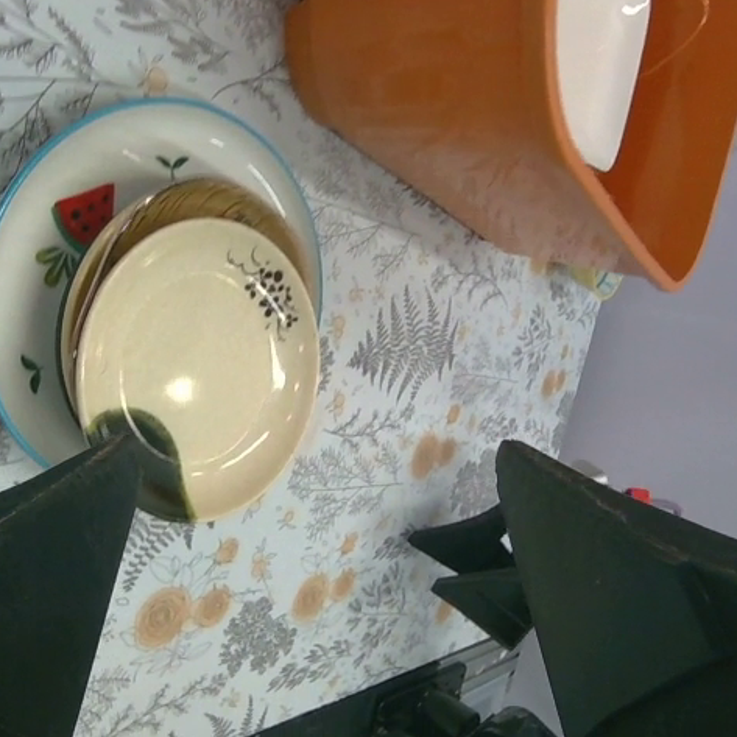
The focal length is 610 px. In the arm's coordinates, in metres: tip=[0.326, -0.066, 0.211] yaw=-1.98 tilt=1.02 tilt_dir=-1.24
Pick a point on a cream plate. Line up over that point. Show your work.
Cream plate: pixel (198, 363)
Spot straight below the gripper: (5, 349)
Gap right in the image ≈ 0.085 m
Gap up in the image ≈ -0.018 m
Image right, in the arm's axes = (cos(yaw), sin(yaw)) = (cos(-1.98), sin(-1.98)) = (-0.398, -0.917)
Image up, in the arm's axes = (-sin(yaw), cos(yaw)) = (0.917, -0.398)
Move = gap right * image right + gap up * image up = 0.085 * (-0.398, -0.917) + (-0.018) * (0.917, -0.398) = (-0.050, -0.071) m
New position = tip + move = (0.326, -0.066) + (-0.050, -0.071) = (0.276, -0.137) m
Length of the move = sqrt((-0.050)^2 + (-0.071)^2) = 0.087 m
Lined up to begin with (within 0.02 m)? 0.087 >= 0.02, so no
